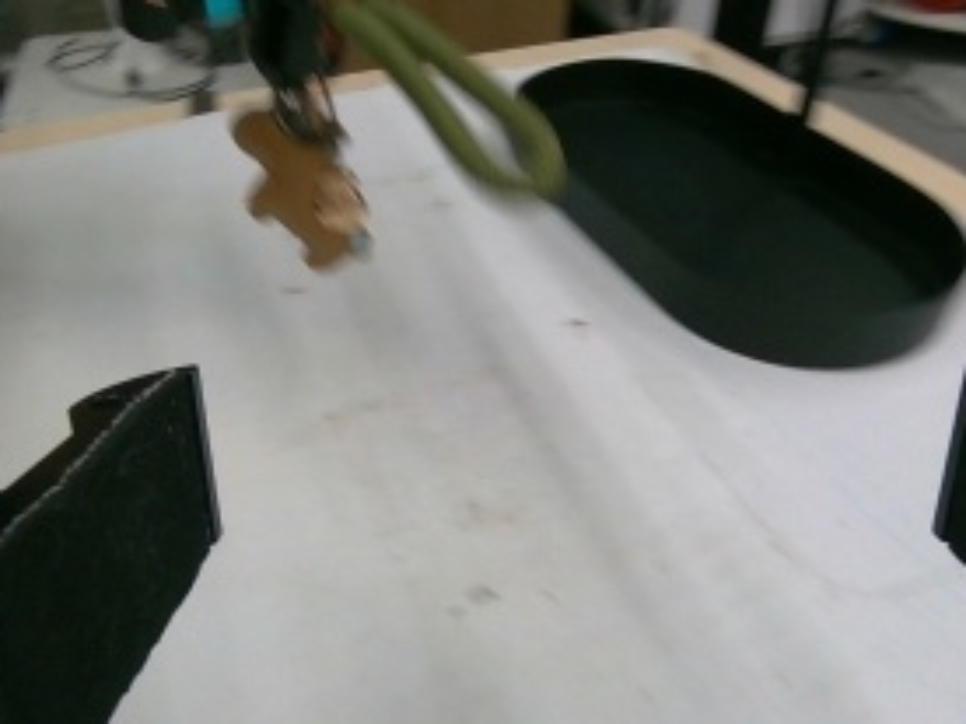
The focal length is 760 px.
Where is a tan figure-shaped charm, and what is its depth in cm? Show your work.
Pixel: (306, 197)
Edge pixels: (267, 112), (331, 263)
Size in the image = √((331 - 267)² + (263 - 112)²) = 164 px
Real size ≈ 4.9 cm
Depth = focal length × real size / size in the image = 760 × 4.9 / 164 = 22.7 cm
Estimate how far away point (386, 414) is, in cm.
30.4
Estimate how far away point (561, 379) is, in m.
0.319
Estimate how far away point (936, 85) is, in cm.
230.2
